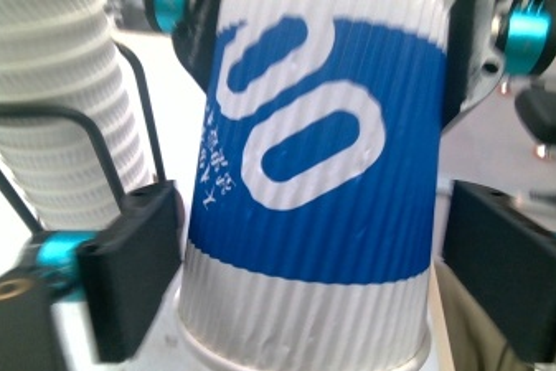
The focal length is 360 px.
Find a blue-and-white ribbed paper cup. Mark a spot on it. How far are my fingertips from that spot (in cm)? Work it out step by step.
Where the fingertips would meet: at (311, 221), depth ≈ 11.4 cm
Blue-and-white ribbed paper cup: at (306, 284), depth ≈ 6.9 cm
Ahead = object depth - fingertip depth = 6.9 - 11.4 = -4.5 cm
Right of the fingertips ≈ -0.5 cm
Down from the fingertips ≈ 0.9 cm
Total distance = sqrt(ahead^2 + right^2 + down^2) = sqrt((-4.5)^2 + (-0.5)^2 + 0.9^2) = 4.6 cm
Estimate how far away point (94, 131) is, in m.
0.177
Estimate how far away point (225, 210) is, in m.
0.073
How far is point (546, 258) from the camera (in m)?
0.066
